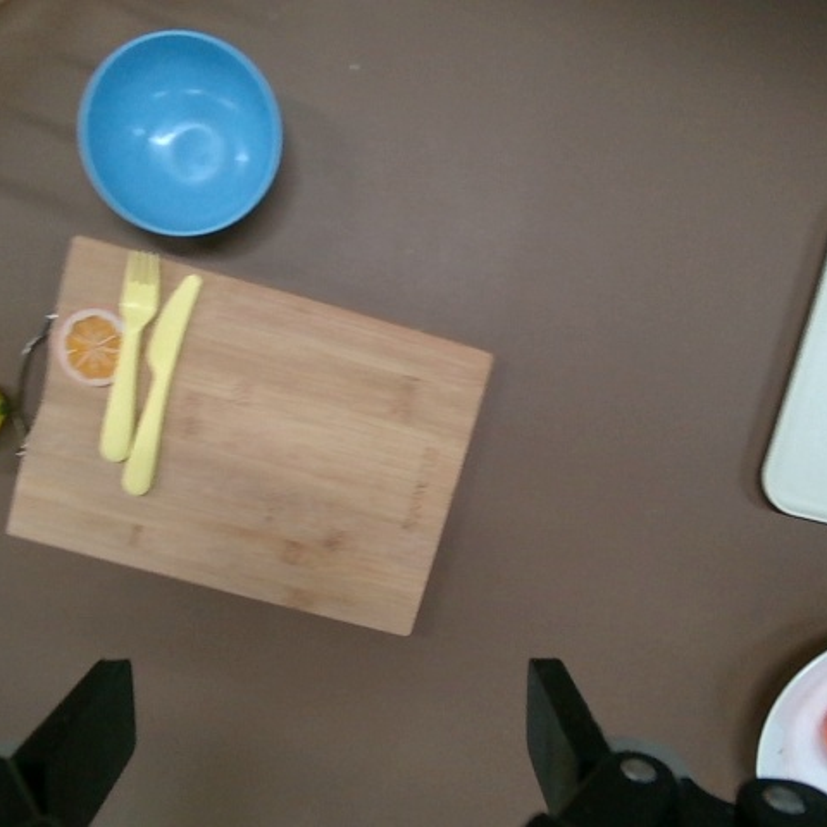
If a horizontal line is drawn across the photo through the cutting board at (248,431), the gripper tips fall below it.
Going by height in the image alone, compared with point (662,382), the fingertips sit lower.
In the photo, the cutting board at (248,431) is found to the left of the gripper.
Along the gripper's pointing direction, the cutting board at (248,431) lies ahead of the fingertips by 35.3 cm.
